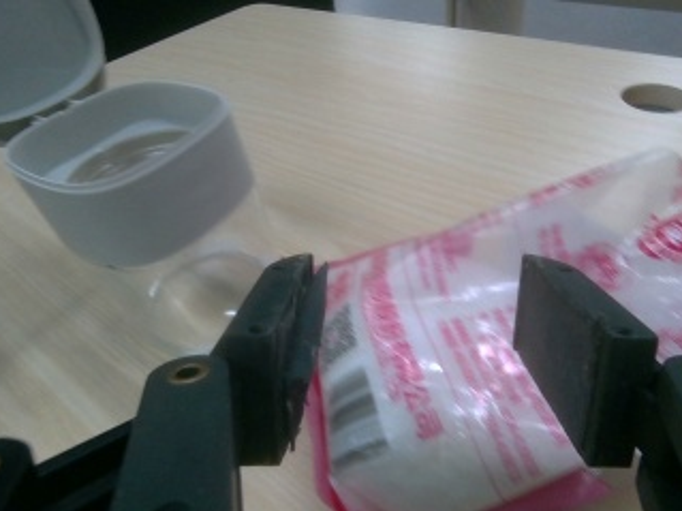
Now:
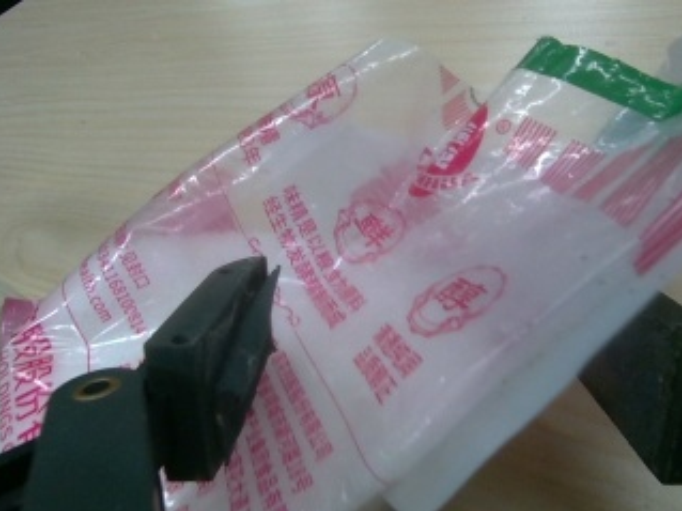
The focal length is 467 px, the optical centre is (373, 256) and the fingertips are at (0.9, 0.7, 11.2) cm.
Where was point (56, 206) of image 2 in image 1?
[281, 193]
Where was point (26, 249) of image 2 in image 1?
[269, 220]
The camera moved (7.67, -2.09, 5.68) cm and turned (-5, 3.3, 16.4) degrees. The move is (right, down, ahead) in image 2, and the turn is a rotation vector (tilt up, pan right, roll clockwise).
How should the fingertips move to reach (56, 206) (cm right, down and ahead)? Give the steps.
Match in image 1: (281, 193)
Lens distortion: small
Corrected for the turn = (281, 193) rotated by (5, -3.3, -16.4) degrees = (231, 184)
Disparity in x = 231 - 56 = 175 px
Pixels from centre = 231 - 373 = -142 px
Depth = (focal length × move right - pixels from centre × move ahead) / disparity = (467 × 7.67 - (-142) × 5.68) / 175 = (3581.89 - (-806.56)) / 175 = 4388.45 / 175 = 25.1 cm
Right of the camera ≈ -17.2 cm
Down from the camera ≈ -2.7 cm
Offset = (right, down, depth) - fingertips = (-17.2, -2.7, 25.1) - (0.9, 0.7, 11.2) = (-18.1, -3.4, 13.9) cm
If I closed now, would that point be between the fingertips? no
